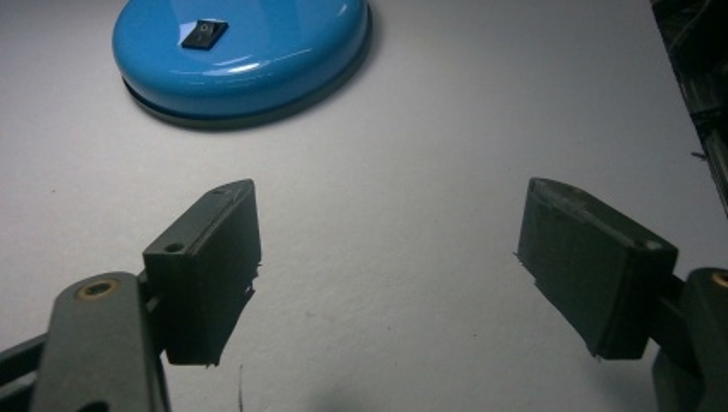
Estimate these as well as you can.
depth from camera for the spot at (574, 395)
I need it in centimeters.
11.0 cm

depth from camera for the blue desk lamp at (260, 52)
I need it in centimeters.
17.4 cm

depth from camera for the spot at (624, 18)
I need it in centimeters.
20.8 cm

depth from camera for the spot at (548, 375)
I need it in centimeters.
11.3 cm

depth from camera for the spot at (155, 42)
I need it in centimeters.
18.4 cm

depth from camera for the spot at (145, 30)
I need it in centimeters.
19.0 cm

